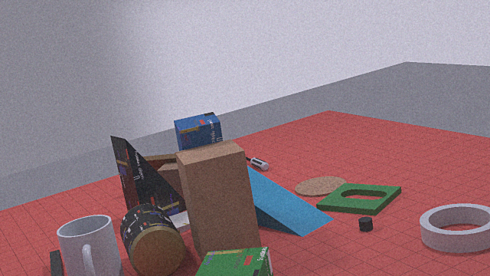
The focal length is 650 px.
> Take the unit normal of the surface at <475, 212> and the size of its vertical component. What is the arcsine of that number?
1°
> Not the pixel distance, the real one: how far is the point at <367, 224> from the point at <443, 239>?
12.2 centimetres
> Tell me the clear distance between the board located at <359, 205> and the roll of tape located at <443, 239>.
9.0 centimetres
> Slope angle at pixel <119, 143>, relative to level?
90°
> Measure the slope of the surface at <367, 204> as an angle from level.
0°
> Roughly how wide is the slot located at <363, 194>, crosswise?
3.6 centimetres
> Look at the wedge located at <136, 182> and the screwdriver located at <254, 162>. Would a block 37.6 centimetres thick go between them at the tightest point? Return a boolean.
False
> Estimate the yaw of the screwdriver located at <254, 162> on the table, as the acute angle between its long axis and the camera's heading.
22°
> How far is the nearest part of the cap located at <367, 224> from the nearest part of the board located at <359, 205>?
3.7 centimetres
